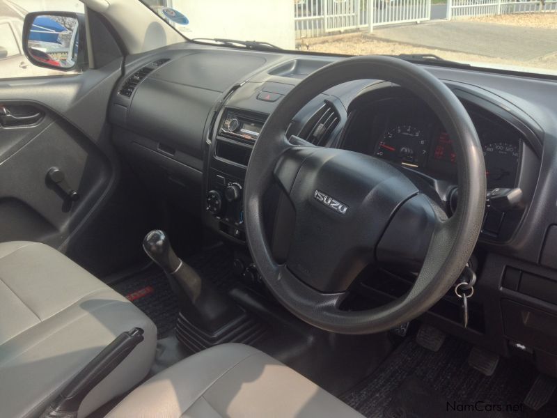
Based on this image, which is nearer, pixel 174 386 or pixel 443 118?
pixel 443 118

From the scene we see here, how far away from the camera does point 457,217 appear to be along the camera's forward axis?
984 millimetres

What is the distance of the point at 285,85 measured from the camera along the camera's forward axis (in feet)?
6.29

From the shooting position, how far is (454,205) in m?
1.28

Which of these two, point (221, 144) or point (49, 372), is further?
point (221, 144)

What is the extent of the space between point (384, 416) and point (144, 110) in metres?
1.55

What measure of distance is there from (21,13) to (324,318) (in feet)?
7.59

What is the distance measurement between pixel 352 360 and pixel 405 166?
0.88 metres

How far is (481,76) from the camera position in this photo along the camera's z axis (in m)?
1.64

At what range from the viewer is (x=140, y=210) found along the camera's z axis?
9.09ft

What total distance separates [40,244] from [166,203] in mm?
935

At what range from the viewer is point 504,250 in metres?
1.32

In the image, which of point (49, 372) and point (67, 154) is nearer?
point (49, 372)

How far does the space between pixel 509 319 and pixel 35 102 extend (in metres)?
1.94

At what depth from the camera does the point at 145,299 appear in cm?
266

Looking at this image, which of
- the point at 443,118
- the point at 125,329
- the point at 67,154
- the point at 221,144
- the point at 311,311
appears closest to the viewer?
the point at 443,118

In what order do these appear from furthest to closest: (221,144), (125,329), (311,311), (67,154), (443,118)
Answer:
1. (67,154)
2. (221,144)
3. (125,329)
4. (311,311)
5. (443,118)

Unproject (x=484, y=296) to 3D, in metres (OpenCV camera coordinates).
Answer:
(0.53, 0.22, 1.43)

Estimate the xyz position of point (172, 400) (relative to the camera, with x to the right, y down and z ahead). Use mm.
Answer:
(-235, 423, 1235)

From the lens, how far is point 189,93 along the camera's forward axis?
222cm

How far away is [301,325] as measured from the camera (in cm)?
199

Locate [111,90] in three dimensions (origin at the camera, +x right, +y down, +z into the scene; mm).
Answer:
(-758, -539, 2539)

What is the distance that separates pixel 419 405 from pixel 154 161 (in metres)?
1.45
